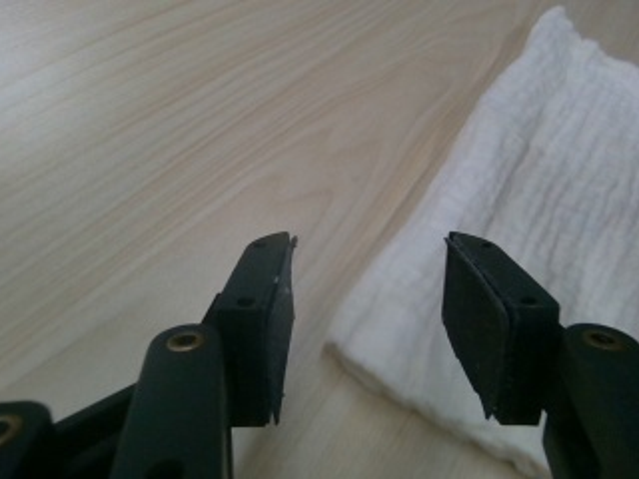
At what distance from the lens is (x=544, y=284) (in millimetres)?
181

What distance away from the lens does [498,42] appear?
0.917ft

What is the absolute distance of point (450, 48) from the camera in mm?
264

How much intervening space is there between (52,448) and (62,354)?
0.085m

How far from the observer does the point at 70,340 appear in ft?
0.442

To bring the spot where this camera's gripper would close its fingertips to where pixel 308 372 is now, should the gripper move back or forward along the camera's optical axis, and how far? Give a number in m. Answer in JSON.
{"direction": "forward", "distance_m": 0.030}

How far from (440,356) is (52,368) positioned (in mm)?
125

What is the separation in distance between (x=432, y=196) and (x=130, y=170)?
127 millimetres

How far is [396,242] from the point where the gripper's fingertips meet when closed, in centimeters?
6.8

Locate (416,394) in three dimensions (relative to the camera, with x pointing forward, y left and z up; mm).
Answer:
(145, -33, -52)

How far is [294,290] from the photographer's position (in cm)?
15.8

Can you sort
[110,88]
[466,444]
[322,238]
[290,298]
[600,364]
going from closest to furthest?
[600,364]
[290,298]
[466,444]
[322,238]
[110,88]

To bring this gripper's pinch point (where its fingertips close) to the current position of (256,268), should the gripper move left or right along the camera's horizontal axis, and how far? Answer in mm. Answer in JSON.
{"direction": "left", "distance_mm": 24}

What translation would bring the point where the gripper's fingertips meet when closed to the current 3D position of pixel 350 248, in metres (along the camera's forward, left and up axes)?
(0.059, -0.001, 0.004)

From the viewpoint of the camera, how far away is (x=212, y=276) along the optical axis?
6.10 inches

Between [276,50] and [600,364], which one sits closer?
[600,364]

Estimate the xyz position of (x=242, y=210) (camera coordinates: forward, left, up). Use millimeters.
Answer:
(172, 30, 11)

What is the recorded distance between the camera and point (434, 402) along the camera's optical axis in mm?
144

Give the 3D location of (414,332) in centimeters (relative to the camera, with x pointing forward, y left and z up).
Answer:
(15.7, -3.5, -3.4)

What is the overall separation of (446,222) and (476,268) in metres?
0.106

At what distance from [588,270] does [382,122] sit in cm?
11.7

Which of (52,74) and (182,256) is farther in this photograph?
(52,74)

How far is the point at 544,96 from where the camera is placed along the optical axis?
25.0 cm

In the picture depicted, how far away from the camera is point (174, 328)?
7.3 cm

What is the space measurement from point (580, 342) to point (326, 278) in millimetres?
105

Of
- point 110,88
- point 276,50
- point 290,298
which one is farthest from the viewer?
point 276,50

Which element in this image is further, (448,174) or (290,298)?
(448,174)
